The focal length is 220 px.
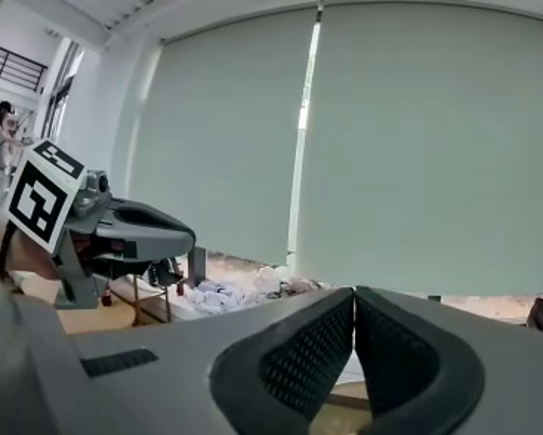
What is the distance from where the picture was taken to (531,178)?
65.1cm

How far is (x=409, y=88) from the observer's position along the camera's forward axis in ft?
3.14

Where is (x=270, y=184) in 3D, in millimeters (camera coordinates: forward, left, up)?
(1424, 13, 204)

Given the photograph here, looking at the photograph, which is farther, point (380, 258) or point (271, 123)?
point (271, 123)

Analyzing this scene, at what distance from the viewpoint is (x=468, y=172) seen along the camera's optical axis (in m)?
0.84

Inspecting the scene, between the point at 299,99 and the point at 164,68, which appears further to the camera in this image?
the point at 164,68

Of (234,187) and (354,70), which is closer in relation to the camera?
(354,70)

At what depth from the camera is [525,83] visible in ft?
1.88

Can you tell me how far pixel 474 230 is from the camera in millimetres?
855

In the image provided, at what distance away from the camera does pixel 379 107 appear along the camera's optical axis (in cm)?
105.6

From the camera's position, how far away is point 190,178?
1770 millimetres

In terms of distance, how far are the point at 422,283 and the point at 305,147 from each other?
40.65 inches

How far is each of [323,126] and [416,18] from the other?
994 millimetres

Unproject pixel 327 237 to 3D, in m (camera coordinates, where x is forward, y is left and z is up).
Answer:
(1.262, -0.309, -0.119)

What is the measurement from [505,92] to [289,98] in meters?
1.37

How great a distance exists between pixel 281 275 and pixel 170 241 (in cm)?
119.4

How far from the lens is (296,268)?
1.37 meters

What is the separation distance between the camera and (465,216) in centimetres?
87.4

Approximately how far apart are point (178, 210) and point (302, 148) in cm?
111.6

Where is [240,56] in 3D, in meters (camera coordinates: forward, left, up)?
(1.541, 0.324, 1.207)

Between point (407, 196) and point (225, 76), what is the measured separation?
62.69 inches
